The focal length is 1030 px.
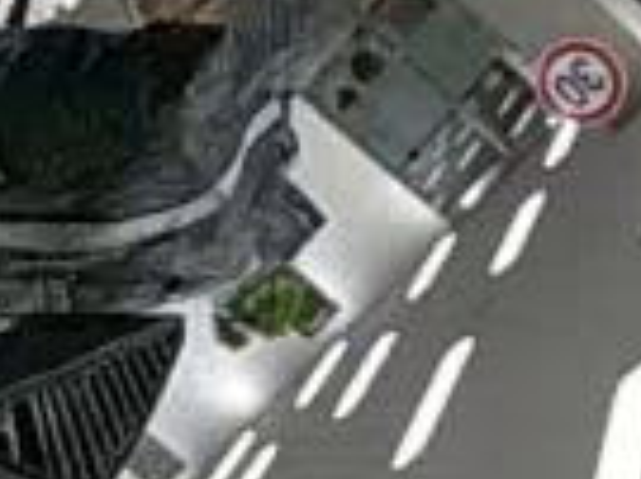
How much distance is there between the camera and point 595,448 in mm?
4175

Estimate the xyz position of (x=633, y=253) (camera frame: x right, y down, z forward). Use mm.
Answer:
(1721, 89, 5492)

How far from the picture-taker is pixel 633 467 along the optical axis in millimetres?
3724

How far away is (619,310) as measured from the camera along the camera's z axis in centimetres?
505.0

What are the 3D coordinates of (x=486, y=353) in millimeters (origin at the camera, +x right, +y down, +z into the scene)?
(1075, 731, 6598)

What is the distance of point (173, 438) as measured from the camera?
34.489 ft

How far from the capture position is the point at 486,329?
7039mm

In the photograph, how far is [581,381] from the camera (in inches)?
190.46

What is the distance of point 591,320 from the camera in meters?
5.360

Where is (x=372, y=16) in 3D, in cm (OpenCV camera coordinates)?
(57.9, -242.4, 1111.6)

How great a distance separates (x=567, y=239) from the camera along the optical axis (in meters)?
6.897

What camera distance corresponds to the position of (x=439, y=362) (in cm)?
733.4
